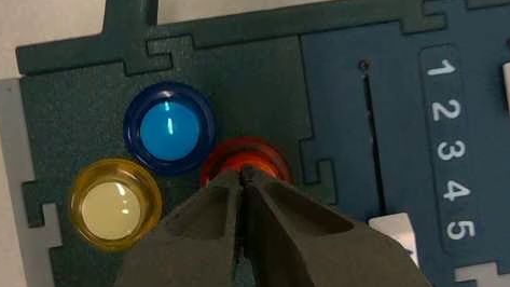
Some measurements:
Query: Does the right side of the frame lie nearer to the blue button at (171, 128) than the left side does? Answer in JSON.
Result: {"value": "no"}
Query: Mirror this picture across its vertical midline: is the blue button at (171, 128) now right or left of centre? Answer in JSON.
Result: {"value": "right"}
